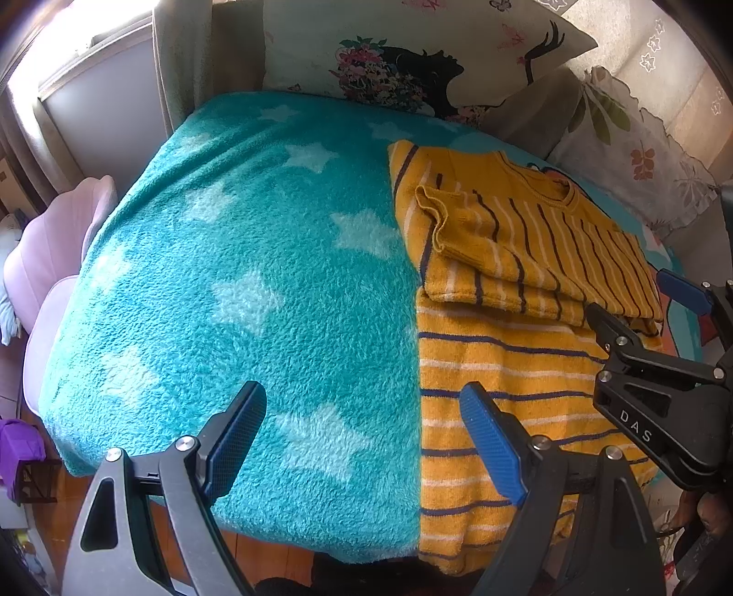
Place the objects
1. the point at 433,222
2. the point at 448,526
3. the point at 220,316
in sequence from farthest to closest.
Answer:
the point at 433,222, the point at 220,316, the point at 448,526

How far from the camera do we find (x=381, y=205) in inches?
9.73

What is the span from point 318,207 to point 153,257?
0.155 metres

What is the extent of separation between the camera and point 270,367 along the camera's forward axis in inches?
6.99

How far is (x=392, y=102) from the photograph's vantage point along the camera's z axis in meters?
0.312

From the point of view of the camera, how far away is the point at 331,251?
0.719ft

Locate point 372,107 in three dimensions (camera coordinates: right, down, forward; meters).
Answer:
(0.012, -0.280, 0.325)

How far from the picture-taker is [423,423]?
0.171 m

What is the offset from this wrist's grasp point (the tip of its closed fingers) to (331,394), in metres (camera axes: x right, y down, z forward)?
(-0.020, 0.022, 0.046)

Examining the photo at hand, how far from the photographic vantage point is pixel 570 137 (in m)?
0.312

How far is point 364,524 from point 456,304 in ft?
0.556

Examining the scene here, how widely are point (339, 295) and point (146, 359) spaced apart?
0.515 feet

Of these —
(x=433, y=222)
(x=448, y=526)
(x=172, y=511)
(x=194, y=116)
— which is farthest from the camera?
(x=194, y=116)

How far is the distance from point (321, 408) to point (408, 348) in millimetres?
73

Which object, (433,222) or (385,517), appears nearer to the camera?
(385,517)

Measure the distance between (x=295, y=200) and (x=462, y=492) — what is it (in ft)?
0.873

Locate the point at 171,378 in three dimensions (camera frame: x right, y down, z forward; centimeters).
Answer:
(-13.5, 5.0, 16.0)

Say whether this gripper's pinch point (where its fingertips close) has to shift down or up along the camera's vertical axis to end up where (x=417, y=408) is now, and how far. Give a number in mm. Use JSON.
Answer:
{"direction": "down", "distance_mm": 34}

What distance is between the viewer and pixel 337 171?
258mm

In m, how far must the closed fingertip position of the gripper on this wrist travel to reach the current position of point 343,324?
0.072

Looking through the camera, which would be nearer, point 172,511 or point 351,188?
point 172,511

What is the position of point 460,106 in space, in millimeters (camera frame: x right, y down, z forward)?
(133, -274, 298)

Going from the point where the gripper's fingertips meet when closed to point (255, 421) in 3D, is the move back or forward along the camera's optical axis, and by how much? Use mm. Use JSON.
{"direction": "back", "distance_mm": 28}

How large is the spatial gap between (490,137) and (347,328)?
380 millimetres

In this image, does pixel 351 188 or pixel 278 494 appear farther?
pixel 351 188

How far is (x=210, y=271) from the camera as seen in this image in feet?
0.646

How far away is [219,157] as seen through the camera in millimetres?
238
